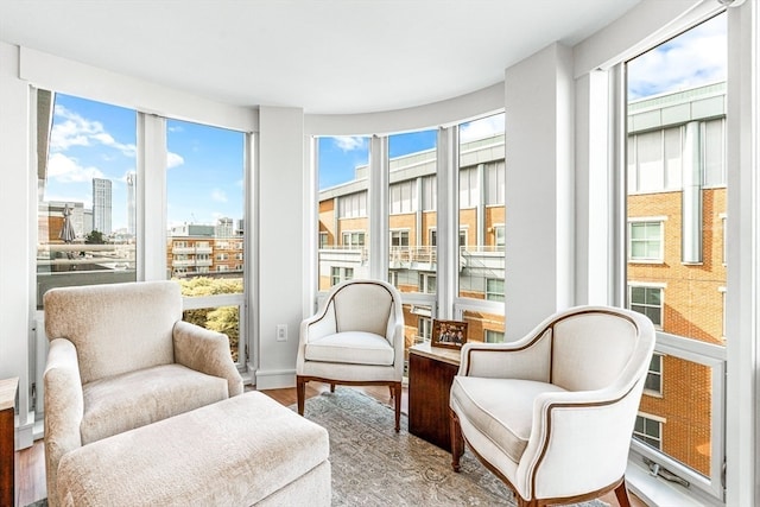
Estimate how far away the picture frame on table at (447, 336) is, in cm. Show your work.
Opposite edges: (431, 334), (467, 334)
Real span ≈ 22.4 cm
Span in pixels = 467 - 431 = 36 px
Focal length ≈ 380 px
Distance = focal length × real span / span in pixels = 380 × 22.4 / 36 = 236.4 cm
